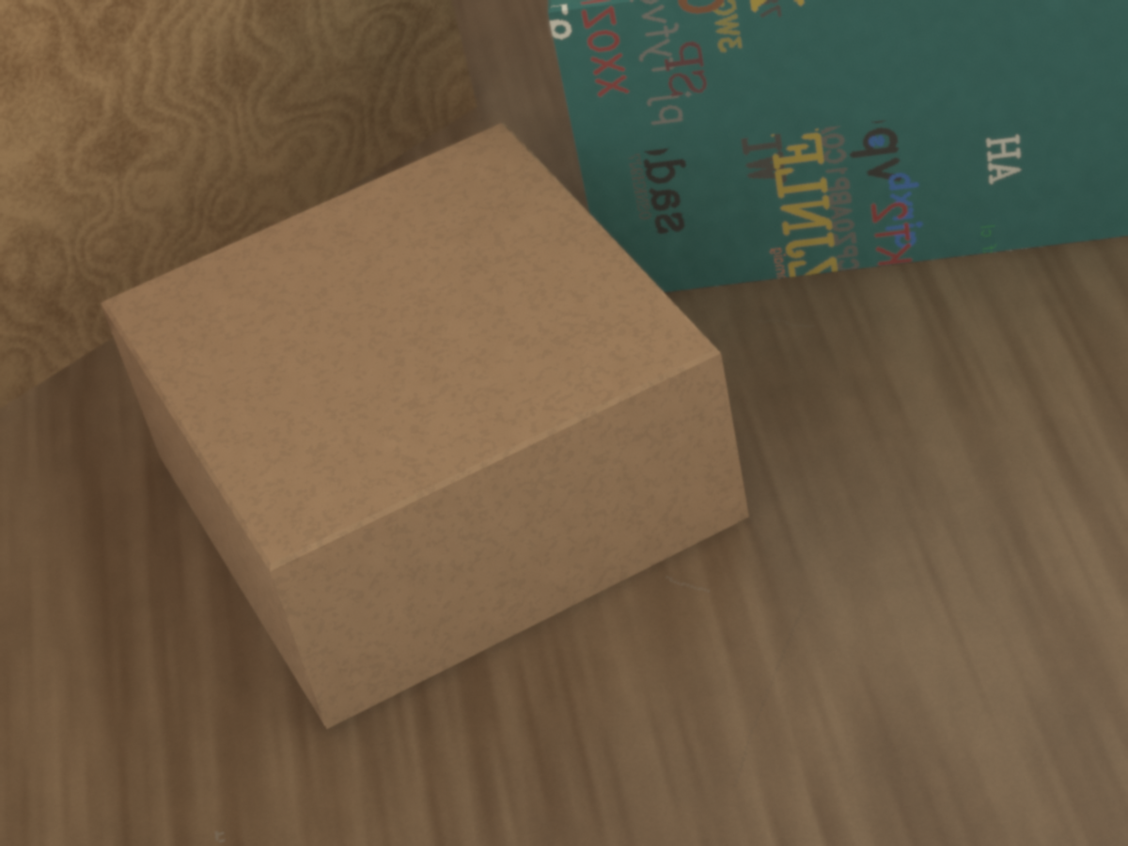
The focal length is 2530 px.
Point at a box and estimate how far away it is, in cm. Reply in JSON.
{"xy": [430, 416], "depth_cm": 45.7}
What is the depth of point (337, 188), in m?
0.585
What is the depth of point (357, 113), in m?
0.578
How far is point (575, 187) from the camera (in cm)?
57.2
